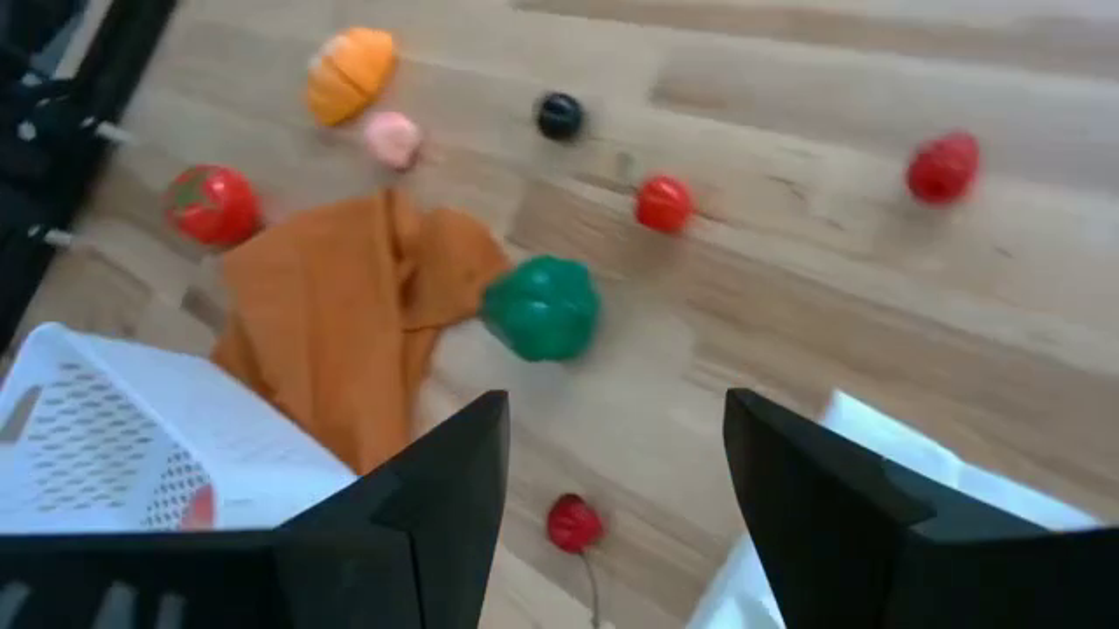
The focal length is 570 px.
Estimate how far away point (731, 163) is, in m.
0.260
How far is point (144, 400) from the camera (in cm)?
24.7
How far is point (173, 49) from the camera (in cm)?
51.5
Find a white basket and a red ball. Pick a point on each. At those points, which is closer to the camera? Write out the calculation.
White basket: at (88, 472), depth ≈ 33.9 cm
Red ball: at (946, 159), depth ≈ 20.1 cm
Compare the depths: 20.1 < 33.9
Closer to the camera: red ball
